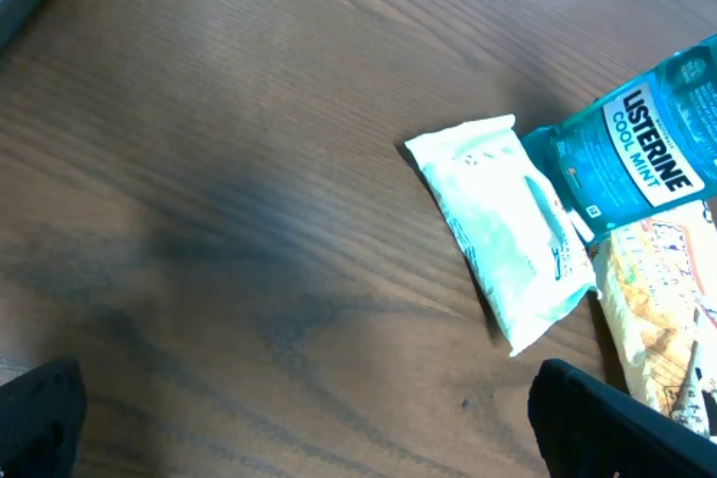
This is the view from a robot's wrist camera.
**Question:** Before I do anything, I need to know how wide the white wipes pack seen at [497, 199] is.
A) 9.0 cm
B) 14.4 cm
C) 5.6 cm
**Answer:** C) 5.6 cm

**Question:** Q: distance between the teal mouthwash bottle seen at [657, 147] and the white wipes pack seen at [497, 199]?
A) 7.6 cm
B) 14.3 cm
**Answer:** A) 7.6 cm

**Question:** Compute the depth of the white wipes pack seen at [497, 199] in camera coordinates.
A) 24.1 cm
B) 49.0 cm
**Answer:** A) 24.1 cm

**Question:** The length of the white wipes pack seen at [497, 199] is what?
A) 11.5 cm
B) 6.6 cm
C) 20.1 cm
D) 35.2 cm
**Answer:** A) 11.5 cm

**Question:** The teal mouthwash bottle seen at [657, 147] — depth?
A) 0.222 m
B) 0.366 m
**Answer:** A) 0.222 m

